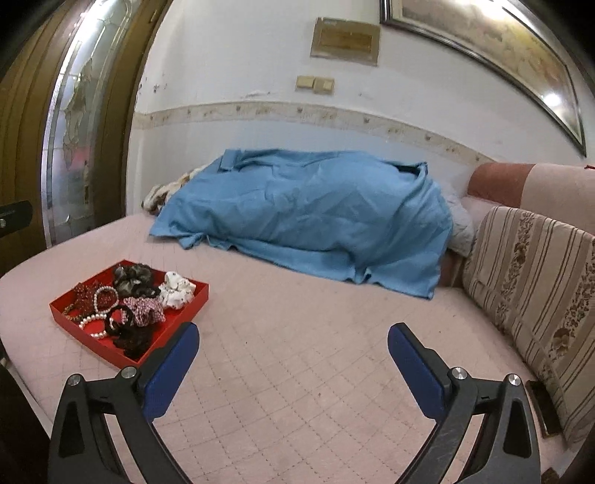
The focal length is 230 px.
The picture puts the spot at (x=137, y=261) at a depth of 503 millimeters.
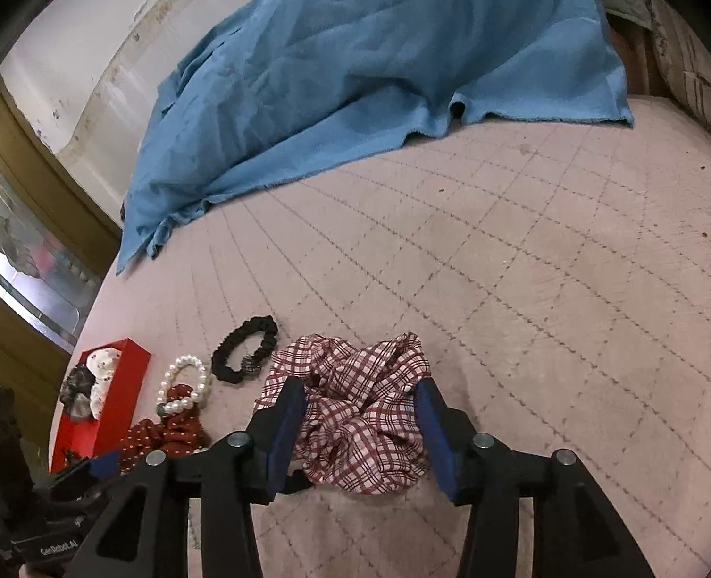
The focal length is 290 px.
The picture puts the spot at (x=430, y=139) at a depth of 267 millimeters.
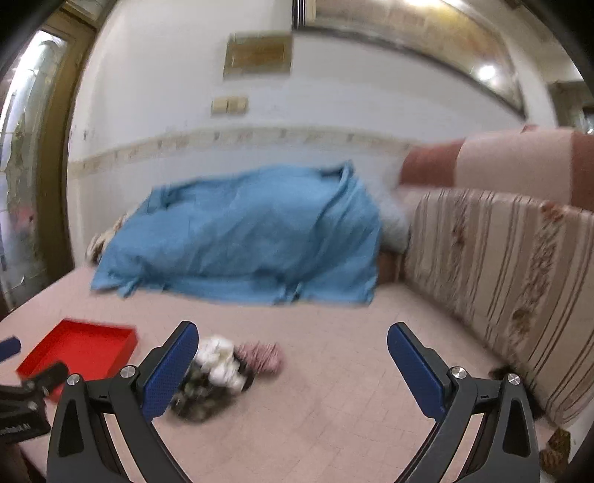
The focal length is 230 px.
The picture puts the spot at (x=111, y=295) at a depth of 552 millimeters.
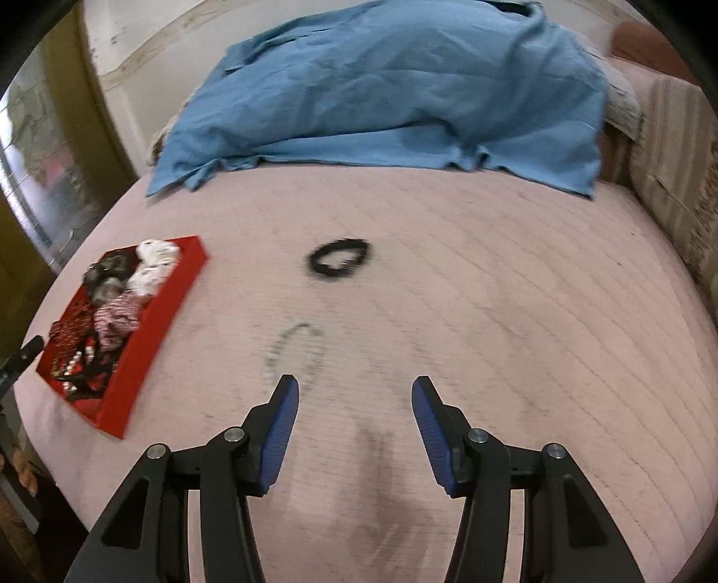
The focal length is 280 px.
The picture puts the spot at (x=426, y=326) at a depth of 211 millimeters.
